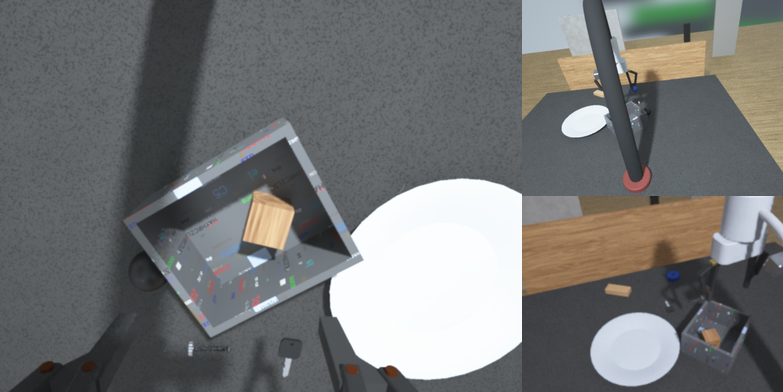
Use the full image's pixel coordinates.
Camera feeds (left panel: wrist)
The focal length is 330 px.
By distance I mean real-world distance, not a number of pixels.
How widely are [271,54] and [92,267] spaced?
0.276 m

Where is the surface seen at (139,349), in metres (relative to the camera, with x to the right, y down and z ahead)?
(-0.137, 0.173, 0.368)

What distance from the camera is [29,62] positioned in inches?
11.06

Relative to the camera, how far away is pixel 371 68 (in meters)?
0.284

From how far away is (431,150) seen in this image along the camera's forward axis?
12.00 inches

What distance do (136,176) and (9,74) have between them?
0.135 meters

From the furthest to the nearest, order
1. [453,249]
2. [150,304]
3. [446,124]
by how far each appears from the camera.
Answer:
[150,304] > [453,249] > [446,124]

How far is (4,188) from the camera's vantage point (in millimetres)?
313

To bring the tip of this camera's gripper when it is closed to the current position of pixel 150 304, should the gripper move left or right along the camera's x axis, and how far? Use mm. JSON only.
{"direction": "left", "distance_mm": 104}

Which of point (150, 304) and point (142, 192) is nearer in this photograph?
point (142, 192)

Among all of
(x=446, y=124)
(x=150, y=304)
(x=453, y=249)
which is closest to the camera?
(x=446, y=124)

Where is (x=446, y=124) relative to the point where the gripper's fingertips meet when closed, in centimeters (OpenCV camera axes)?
(18.5, -12.7, 14.1)

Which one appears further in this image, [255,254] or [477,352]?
[477,352]

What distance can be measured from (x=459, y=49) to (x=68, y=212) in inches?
15.34

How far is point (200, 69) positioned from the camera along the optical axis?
0.929ft

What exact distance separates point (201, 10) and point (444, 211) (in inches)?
11.24

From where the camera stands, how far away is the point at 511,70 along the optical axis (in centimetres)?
28.5

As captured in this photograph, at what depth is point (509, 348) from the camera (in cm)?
34.6

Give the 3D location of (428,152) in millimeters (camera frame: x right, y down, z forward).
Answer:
(157, -41, 305)

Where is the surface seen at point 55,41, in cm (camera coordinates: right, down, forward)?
(-17.4, -13.0, 27.6)

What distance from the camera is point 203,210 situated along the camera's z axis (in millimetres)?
318

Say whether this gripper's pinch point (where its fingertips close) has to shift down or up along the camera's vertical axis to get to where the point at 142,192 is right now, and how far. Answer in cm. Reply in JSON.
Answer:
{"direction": "up", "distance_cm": 6.5}

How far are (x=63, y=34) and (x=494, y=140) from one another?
39.4cm

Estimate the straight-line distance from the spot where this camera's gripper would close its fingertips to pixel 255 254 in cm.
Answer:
17.4

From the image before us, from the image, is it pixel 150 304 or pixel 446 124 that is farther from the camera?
pixel 150 304

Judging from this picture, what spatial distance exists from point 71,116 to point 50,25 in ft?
0.243

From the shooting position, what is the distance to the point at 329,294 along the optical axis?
1.145 ft
